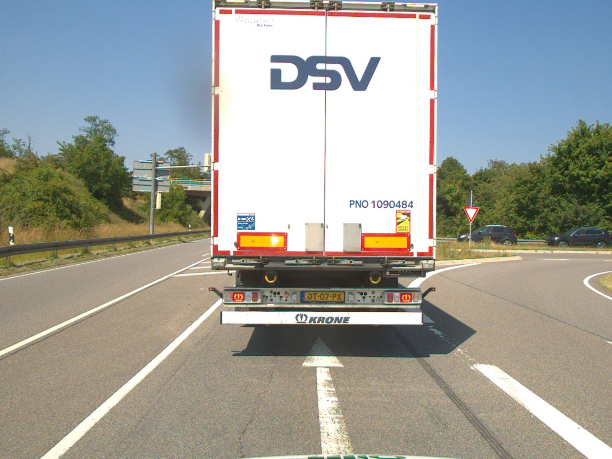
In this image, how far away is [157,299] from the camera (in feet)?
41.1

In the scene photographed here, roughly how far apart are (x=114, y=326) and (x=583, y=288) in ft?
42.8

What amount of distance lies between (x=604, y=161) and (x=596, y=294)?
39.7 meters

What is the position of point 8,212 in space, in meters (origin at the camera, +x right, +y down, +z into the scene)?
(-15.88, -0.89, 33.48)

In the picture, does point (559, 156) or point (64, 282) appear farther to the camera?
point (559, 156)

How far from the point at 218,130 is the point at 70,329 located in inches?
156

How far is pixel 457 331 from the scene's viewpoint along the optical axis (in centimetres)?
919

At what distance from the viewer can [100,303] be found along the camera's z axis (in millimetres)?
11900

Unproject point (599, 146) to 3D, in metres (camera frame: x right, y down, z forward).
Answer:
(24.66, -6.66, 51.09)

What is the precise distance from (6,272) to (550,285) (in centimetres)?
1565

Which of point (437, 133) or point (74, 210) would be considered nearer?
point (437, 133)

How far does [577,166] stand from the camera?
5097 centimetres

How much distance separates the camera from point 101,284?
15719 millimetres

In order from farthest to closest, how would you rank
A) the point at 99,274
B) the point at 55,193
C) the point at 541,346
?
the point at 55,193
the point at 99,274
the point at 541,346

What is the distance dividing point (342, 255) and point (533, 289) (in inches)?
415

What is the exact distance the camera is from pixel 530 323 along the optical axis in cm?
1005

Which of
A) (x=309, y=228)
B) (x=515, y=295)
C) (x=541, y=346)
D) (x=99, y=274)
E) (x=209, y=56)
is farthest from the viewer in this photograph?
(x=99, y=274)

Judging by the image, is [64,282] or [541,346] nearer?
[541,346]

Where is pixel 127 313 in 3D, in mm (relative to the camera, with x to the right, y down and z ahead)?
(-3060, 1369, 10729)

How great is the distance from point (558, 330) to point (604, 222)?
153 ft

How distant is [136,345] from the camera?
7987 mm

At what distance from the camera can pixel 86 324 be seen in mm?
9462

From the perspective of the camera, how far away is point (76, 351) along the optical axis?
7.41 metres
